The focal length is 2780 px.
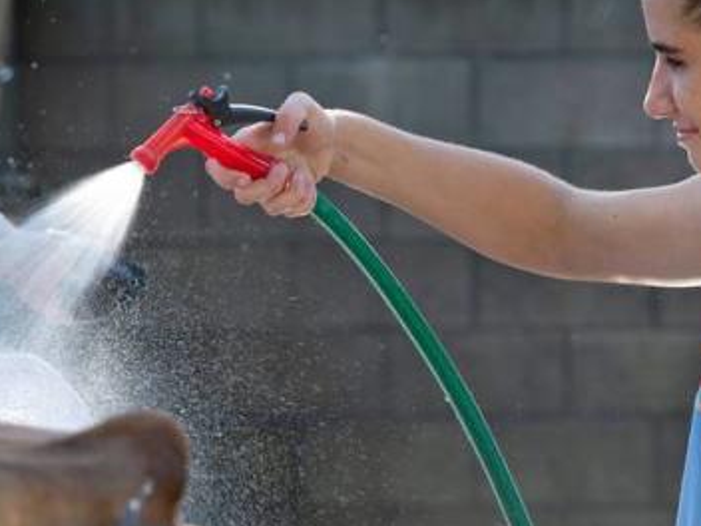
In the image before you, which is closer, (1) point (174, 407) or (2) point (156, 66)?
(1) point (174, 407)

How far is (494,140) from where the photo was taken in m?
7.62

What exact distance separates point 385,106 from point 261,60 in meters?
0.36

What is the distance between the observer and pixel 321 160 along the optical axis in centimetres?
368

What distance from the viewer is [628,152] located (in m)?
7.59

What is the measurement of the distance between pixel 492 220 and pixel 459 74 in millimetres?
3890

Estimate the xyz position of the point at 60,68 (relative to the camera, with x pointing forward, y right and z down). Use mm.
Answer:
(7641, -796, -533)

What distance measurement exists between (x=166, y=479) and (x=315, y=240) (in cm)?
489

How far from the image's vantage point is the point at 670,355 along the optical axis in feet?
24.9

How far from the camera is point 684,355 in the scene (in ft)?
24.9

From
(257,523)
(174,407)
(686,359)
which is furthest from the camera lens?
(686,359)

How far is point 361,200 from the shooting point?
7564mm

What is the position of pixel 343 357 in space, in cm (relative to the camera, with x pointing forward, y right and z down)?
(742, -2, 25)

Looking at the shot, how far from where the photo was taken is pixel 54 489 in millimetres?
2443

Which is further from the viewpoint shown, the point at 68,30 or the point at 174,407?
the point at 68,30

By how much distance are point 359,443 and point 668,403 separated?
2.85 feet

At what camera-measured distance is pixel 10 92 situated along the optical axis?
7.49 metres

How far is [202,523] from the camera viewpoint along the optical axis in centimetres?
488

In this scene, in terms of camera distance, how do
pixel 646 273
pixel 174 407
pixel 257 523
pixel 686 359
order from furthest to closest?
pixel 686 359 > pixel 257 523 > pixel 174 407 > pixel 646 273

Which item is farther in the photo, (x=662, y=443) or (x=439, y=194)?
(x=662, y=443)

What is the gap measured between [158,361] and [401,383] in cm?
215

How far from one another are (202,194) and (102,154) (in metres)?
0.35

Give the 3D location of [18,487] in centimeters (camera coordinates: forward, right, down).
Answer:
(243, -29, 20)
